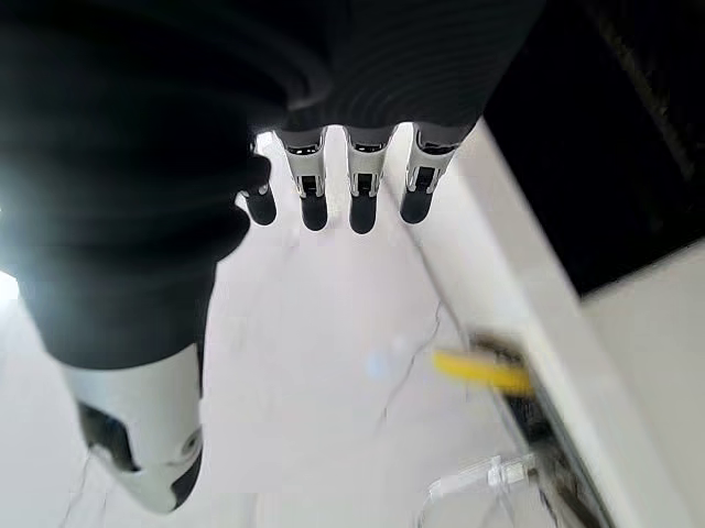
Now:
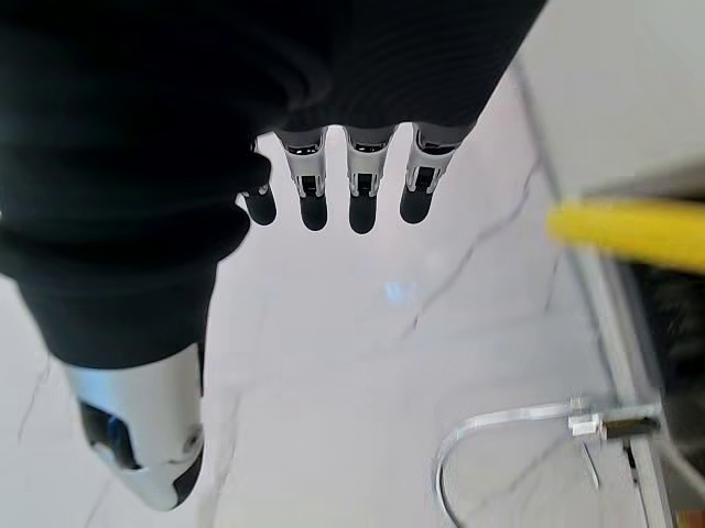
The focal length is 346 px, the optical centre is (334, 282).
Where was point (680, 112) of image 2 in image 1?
[471, 307]
